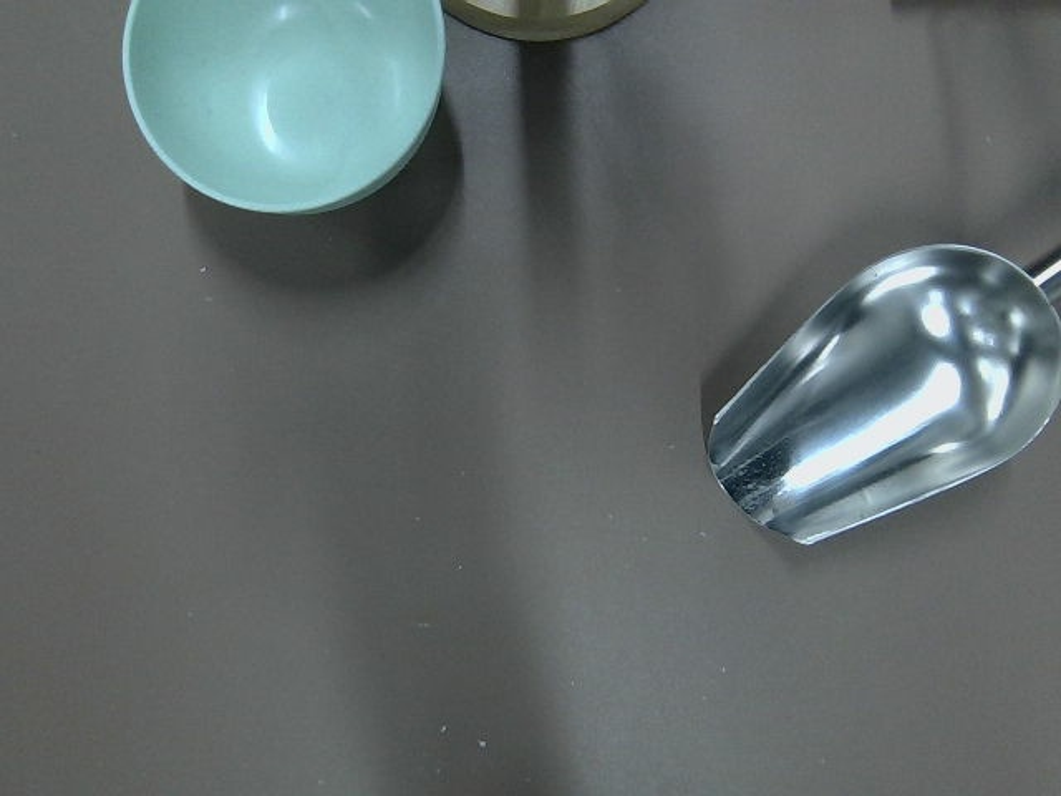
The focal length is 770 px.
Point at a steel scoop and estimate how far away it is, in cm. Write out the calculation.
Pixel: (919, 380)
Endpoints: (849, 282), (941, 489)
Size in pixels = sqrt((941 - 849)^2 + (489 - 282)^2) = 227 px
Real size: about 9.6 cm
Distance from the camera = focal length * real size / size in pixels = 770 * 9.6 / 227 = 32.6 cm
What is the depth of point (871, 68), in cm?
35.2
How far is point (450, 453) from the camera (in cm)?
35.9
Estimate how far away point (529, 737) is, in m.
0.36
